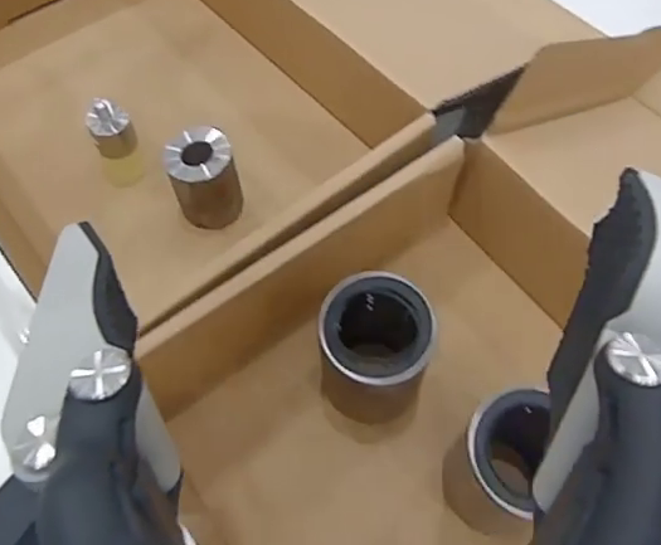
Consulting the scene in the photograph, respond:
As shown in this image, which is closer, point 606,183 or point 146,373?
point 146,373

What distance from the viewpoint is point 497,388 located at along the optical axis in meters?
0.319

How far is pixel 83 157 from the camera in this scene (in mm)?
398

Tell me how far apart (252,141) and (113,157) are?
0.280 feet

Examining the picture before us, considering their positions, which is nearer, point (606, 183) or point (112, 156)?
point (606, 183)

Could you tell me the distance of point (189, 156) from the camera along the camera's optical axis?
0.344 meters

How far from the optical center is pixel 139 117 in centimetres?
41.3

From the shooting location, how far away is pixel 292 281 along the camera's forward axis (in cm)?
30.8

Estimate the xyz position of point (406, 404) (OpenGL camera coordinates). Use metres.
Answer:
(0.035, -0.065, -0.302)

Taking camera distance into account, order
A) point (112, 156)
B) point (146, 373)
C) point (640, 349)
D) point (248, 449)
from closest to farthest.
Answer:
point (640, 349), point (146, 373), point (248, 449), point (112, 156)

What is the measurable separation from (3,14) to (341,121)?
0.905 feet

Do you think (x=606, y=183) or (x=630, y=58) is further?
(x=630, y=58)

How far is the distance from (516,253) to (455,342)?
0.200 ft

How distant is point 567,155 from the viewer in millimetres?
332

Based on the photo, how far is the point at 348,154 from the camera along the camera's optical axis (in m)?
0.392

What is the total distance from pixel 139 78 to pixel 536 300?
311mm

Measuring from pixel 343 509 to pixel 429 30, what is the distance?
0.297m

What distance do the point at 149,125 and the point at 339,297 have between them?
8.52 inches

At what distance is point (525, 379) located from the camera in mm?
321

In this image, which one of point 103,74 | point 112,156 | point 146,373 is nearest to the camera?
point 146,373

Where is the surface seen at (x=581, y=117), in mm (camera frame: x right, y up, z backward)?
(160, 99, -374)

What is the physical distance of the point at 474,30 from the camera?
0.419 meters

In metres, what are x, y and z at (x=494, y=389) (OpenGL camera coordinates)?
(0.084, -0.062, -0.320)
